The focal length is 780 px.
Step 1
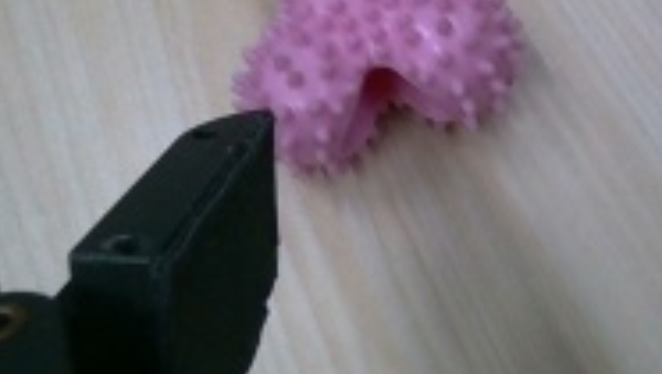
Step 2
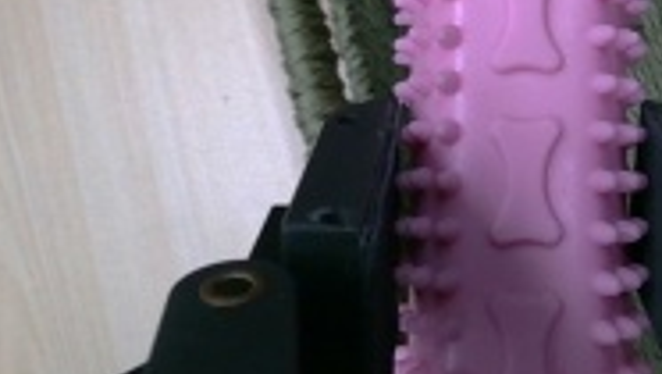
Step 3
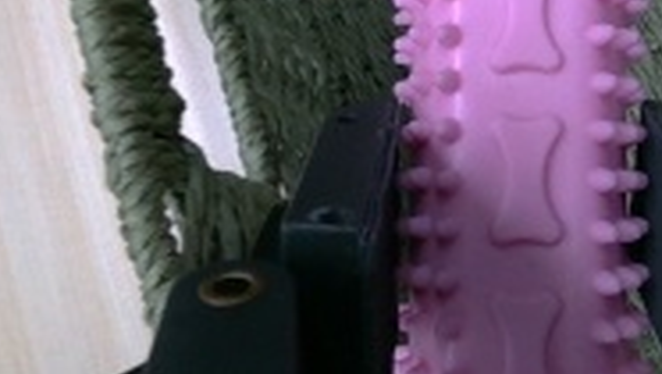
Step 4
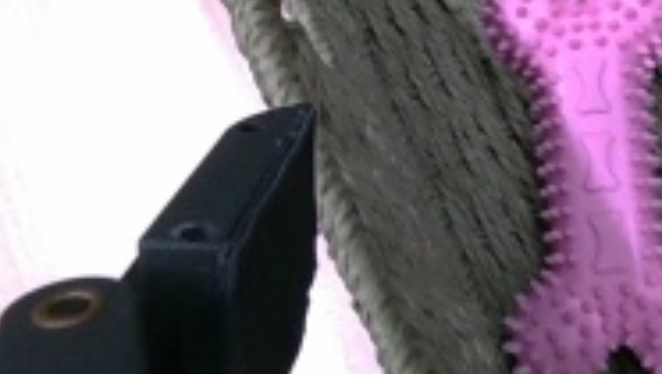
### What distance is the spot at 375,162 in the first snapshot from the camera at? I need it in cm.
approximately 16.8 cm

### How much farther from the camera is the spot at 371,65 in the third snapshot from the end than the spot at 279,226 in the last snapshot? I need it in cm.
11.1 cm

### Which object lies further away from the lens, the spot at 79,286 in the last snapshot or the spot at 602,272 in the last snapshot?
the spot at 602,272 in the last snapshot

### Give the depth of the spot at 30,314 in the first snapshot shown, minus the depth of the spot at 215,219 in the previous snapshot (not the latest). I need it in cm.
-5.8 cm

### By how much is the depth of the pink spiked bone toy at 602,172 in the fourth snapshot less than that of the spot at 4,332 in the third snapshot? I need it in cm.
8.6 cm

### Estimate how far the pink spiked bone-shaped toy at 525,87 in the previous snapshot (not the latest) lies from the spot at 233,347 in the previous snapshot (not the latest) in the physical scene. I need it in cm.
approximately 3.8 cm

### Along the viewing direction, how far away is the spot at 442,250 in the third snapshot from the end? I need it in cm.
approximately 7.9 cm

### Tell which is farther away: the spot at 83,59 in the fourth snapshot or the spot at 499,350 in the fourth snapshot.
the spot at 83,59 in the fourth snapshot

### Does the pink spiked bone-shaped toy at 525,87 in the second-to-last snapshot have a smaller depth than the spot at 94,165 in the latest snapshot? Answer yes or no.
yes

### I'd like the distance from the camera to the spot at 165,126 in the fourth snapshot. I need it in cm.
approximately 27.3 cm

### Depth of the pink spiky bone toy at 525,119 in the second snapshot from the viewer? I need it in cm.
approximately 7.6 cm

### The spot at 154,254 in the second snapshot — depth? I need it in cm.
approximately 28.7 cm

